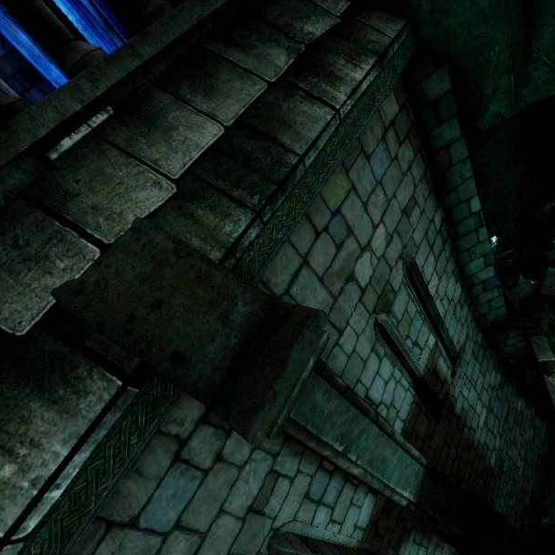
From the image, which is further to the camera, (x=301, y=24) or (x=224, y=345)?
(x=301, y=24)

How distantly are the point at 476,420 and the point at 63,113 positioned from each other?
8537 millimetres

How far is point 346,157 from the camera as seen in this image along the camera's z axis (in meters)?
2.95

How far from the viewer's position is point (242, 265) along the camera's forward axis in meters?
2.01

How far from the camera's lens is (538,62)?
11.0 ft

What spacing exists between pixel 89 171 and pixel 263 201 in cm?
116

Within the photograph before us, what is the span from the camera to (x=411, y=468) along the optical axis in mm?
3320

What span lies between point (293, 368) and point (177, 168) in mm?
1555

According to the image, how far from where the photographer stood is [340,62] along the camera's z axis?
2686mm

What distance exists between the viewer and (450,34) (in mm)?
3111

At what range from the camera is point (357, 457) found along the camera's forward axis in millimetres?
2554

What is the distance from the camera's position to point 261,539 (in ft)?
8.72

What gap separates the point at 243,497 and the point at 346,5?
477 centimetres

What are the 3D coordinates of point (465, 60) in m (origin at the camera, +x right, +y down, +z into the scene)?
(2.16, -2.50, 3.29)

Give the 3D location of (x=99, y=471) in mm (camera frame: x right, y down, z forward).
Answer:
(-922, 1010, 1564)

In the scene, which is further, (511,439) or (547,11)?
(511,439)

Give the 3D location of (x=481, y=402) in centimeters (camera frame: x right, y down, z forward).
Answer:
(464, 285, 663)

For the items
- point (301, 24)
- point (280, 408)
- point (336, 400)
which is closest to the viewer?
point (280, 408)

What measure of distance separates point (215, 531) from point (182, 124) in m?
3.13

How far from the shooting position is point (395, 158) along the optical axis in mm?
3562

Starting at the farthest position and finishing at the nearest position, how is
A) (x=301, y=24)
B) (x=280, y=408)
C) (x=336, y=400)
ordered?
(x=301, y=24) → (x=336, y=400) → (x=280, y=408)

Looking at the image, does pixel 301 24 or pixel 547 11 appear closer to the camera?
pixel 301 24

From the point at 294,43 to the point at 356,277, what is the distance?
2358 mm
